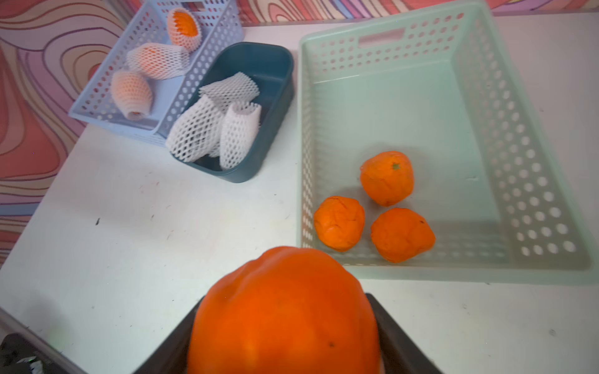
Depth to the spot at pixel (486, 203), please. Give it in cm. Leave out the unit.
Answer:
27.0
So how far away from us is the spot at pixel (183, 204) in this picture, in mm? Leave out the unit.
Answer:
386
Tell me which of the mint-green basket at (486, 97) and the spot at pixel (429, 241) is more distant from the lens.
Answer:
mint-green basket at (486, 97)
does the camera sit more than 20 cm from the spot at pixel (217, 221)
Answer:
Yes.
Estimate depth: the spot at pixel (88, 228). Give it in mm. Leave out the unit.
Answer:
419
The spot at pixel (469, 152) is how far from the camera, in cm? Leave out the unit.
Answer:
29.7
